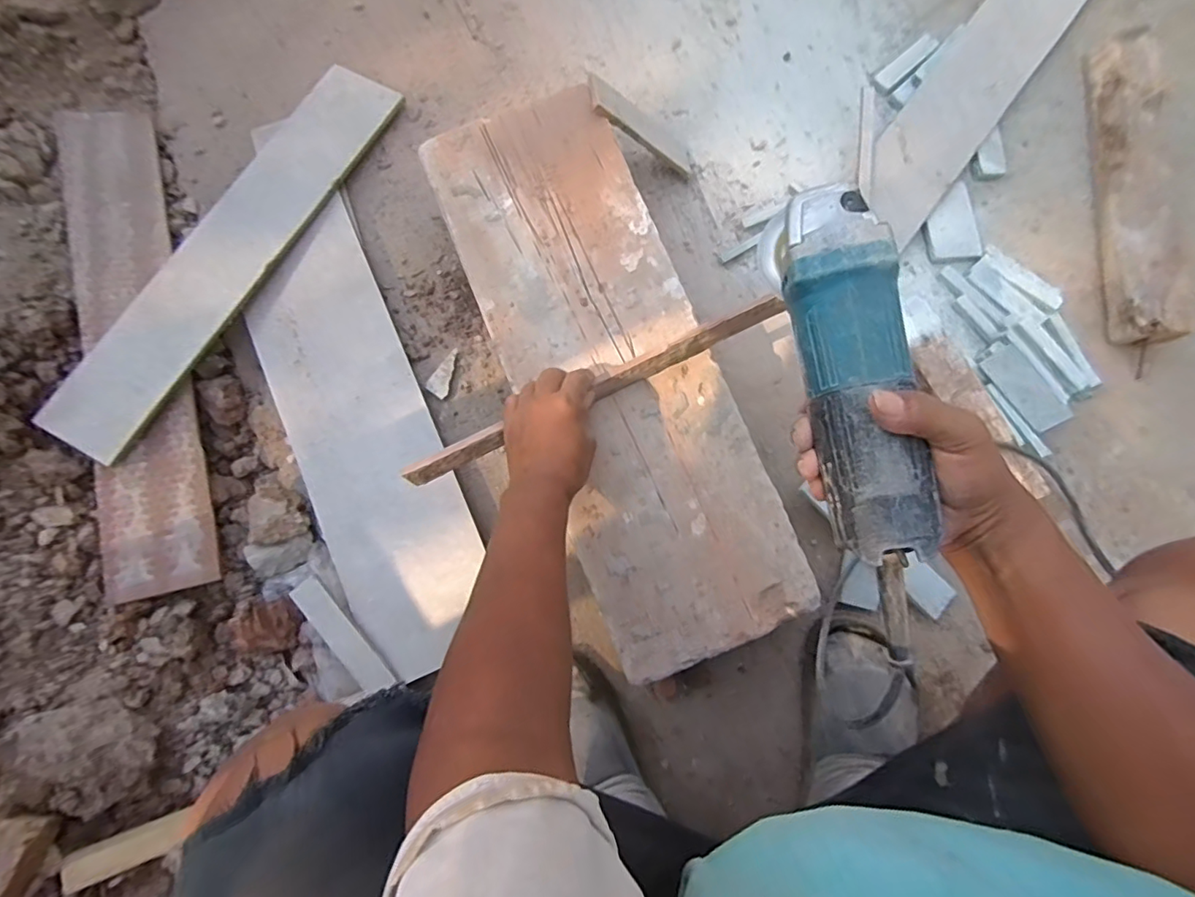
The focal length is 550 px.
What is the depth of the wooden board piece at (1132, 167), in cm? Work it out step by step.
Opposite edges: (1126, 31), (1154, 344)
True span ≈ 37.0 cm
Apparent span = √((1154 − 1126)² + (344 − 31)²) = 314 px
Depth = focal length × true span ÷ apparent span = 550 × 37.0 ÷ 314 = 64.8 cm
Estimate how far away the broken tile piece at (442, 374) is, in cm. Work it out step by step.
Opposite edges: (459, 351), (427, 391)
True span ≈ 6.0 cm
Apparent span = √((459 − 427)² + (391 − 351)²) = 51 px
Depth = focal length × true span ÷ apparent span = 550 × 6.0 ÷ 51 = 64.7 cm
